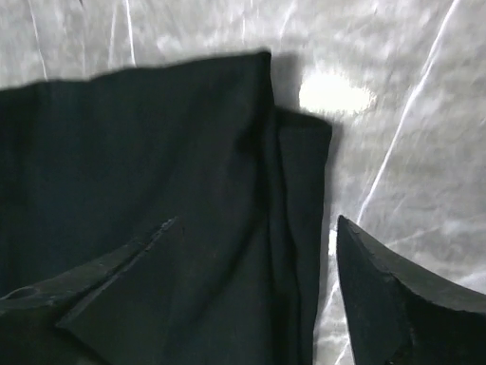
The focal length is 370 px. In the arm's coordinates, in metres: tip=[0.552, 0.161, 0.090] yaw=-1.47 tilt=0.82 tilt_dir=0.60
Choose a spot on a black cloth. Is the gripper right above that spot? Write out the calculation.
Black cloth: at (106, 157)
Going straight down, the gripper lands at: (311, 197)
Offset right in the picture ≈ -0.147 m
Offset up in the picture ≈ 0.014 m
Picture right, in the arm's axes = (cos(yaw), sin(yaw)) = (cos(-1.47), sin(-1.47)) = (0.101, -0.995)
Picture up, in the arm's axes = (-sin(yaw), cos(yaw)) = (0.995, 0.101)
Move = offset right × picture right + offset up × picture up = -0.147 × (0.101, -0.995) + 0.014 × (0.995, 0.101) = (-0.001, 0.148) m
New position = tip + move = (0.552, 0.161) + (-0.001, 0.148) = (0.551, 0.309) m
Distance to move = √((-0.001)² + 0.148²) = 0.148 m
Lined up (within 0.02 m)? 0.148 ≥ 0.02, so no
